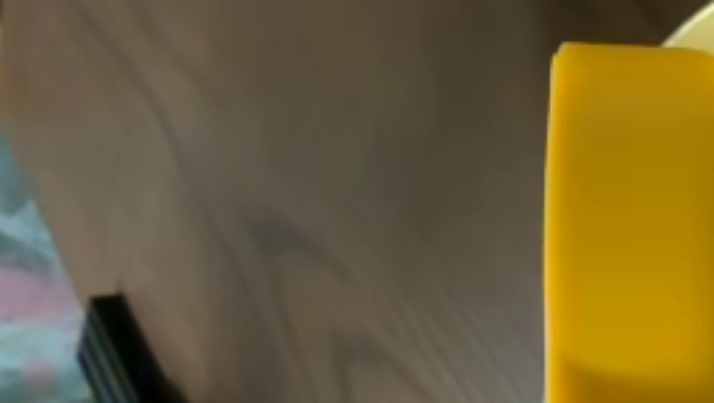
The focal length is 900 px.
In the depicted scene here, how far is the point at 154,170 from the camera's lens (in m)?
0.630

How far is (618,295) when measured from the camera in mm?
103

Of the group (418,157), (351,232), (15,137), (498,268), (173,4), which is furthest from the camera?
(15,137)

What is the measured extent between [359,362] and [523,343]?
115 mm

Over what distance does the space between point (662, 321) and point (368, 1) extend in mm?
342

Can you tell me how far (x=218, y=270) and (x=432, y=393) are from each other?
0.204m

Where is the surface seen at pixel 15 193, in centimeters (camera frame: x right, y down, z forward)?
(-35.3, -0.7, 104.6)

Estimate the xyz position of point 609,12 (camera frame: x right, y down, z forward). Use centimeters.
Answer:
(8.8, -6.6, 30.7)

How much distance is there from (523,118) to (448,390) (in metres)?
0.123

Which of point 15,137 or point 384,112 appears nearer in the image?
point 384,112

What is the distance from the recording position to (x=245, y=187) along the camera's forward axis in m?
0.525

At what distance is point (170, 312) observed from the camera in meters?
0.617

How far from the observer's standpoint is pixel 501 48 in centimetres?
35.2

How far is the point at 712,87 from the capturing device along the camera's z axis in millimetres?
113

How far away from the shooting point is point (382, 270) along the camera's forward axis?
1.380 feet

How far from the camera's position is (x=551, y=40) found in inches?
12.99

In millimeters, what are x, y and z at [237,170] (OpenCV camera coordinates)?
(-64, -17, 534)

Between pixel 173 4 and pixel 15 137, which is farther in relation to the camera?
pixel 15 137

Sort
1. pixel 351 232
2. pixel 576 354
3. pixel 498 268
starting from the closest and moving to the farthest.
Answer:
pixel 576 354, pixel 498 268, pixel 351 232

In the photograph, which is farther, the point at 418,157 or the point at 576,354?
the point at 418,157

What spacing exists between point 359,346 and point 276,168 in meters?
0.114

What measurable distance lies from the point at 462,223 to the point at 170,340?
0.305 m

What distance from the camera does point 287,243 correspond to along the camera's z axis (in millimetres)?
489
